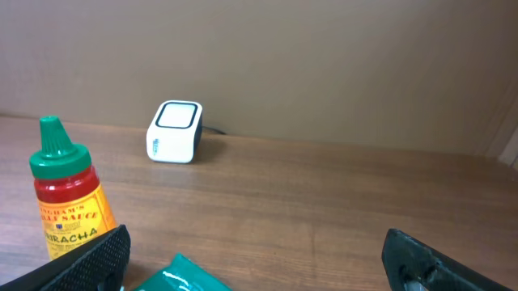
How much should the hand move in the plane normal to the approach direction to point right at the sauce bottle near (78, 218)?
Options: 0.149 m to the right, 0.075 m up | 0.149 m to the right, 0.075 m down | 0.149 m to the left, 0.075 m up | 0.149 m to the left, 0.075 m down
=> 0.149 m to the left, 0.075 m down
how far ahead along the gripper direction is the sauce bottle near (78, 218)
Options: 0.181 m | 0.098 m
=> 0.098 m
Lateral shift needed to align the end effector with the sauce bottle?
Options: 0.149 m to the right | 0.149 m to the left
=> 0.149 m to the left
